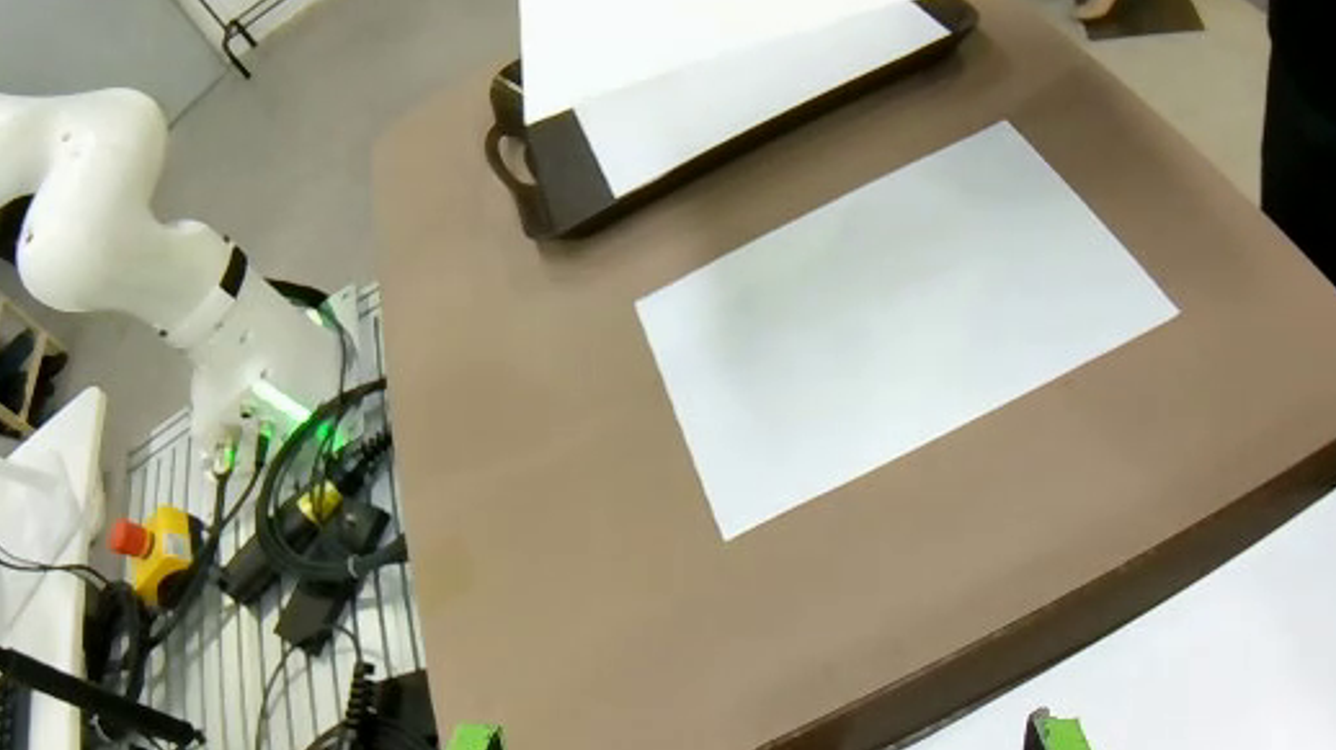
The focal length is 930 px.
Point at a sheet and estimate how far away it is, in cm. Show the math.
Pixel: (942, 289)
Edge pixels: (679, 422), (1091, 216)
Span in the image = √((1091 − 679)² + (422 − 216)²) = 461 px
True span ≈ 29.1 cm
Distance = focal length × true span / span in the image = 930 × 29.1 / 461 = 58.7 cm
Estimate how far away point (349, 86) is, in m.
3.357
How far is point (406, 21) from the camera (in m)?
3.504
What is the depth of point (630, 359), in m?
0.614
